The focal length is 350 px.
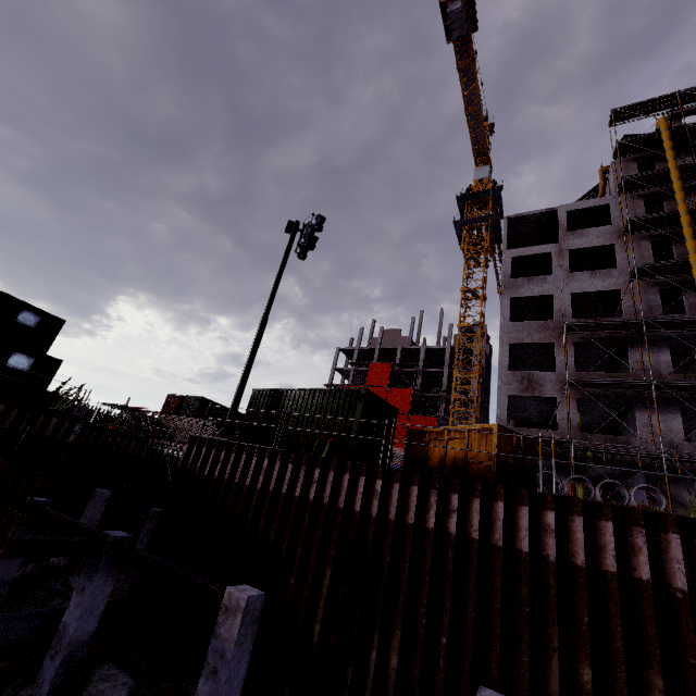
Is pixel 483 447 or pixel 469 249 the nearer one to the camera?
pixel 483 447

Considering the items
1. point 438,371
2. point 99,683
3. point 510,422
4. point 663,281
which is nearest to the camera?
point 99,683

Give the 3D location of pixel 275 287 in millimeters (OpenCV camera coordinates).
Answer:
(-3416, -2851, 16438)

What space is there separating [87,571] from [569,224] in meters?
37.3

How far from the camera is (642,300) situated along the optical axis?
75.4 feet

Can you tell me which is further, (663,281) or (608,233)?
(608,233)

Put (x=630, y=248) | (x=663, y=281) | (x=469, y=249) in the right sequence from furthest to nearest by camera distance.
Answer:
(x=469, y=249) → (x=630, y=248) → (x=663, y=281)

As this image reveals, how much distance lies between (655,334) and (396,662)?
24371mm

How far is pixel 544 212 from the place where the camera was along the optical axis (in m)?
29.5

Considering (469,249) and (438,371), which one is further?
(438,371)

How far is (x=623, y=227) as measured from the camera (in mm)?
25422

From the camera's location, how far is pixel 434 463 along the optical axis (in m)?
10.9

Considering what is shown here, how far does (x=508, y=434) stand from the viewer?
8.79m

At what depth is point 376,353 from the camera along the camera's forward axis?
59.4m

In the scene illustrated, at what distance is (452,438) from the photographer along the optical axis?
10.6 m

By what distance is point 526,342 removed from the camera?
25.1 m

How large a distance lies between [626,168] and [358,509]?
1345 inches

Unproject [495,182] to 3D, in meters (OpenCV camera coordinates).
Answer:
(19.32, -21.74, 45.62)

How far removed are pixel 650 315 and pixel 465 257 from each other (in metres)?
24.4

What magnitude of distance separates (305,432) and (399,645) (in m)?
6.76

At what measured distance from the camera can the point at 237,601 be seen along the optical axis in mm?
7133

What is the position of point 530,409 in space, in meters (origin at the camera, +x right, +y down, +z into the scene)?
(14.26, 4.81, 27.25)

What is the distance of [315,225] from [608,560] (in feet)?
53.7
